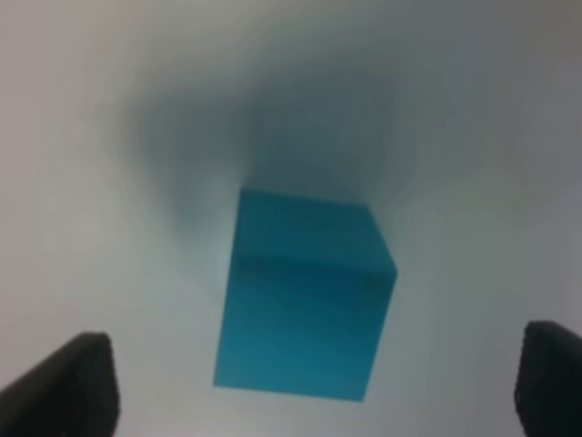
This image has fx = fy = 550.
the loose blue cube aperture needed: 0.038 m
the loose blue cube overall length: 0.057 m
